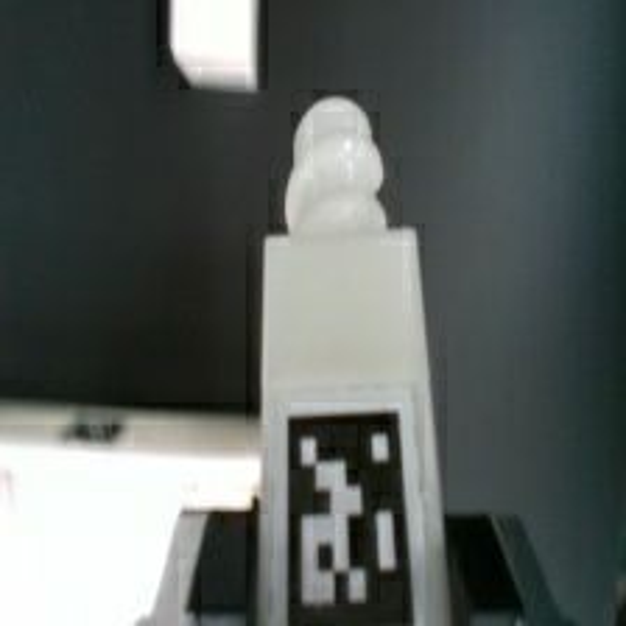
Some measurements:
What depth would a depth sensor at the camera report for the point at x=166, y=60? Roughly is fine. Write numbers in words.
twenty-one centimetres
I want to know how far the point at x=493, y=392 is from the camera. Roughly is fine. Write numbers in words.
twenty-two centimetres
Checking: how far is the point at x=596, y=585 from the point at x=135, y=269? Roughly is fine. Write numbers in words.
twenty-five centimetres
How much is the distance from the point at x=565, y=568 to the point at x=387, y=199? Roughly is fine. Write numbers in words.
fourteen centimetres
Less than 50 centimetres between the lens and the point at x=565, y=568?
yes
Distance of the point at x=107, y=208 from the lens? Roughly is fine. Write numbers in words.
twenty-one centimetres
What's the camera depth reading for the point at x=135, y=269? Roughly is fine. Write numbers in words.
twenty-one centimetres
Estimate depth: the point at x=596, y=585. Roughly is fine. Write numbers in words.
twenty-three centimetres
